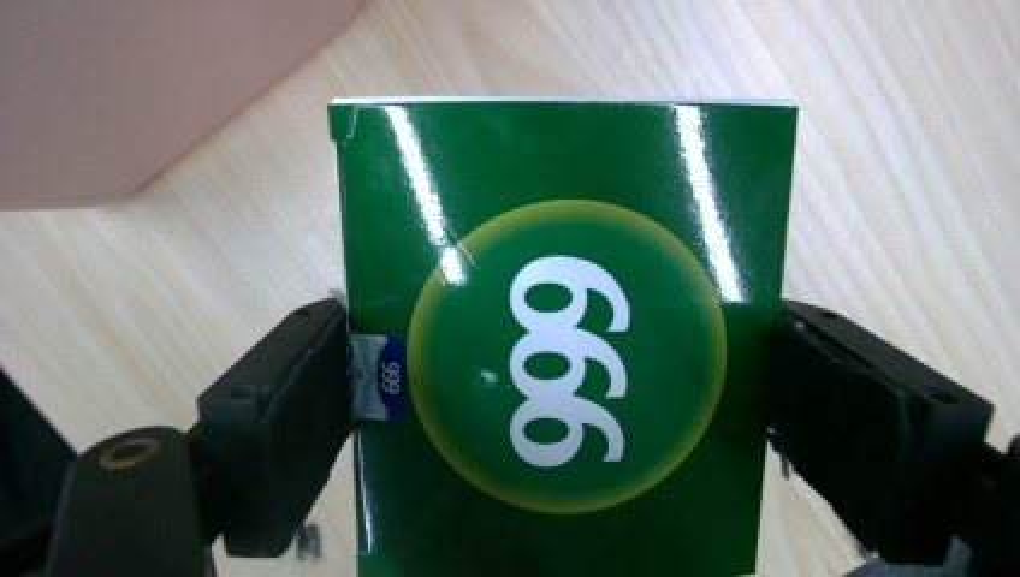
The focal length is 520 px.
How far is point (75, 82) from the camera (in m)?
0.14
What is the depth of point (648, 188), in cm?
8.1
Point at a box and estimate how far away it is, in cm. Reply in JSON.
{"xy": [564, 224], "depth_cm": 8.3}
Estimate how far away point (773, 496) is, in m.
0.25
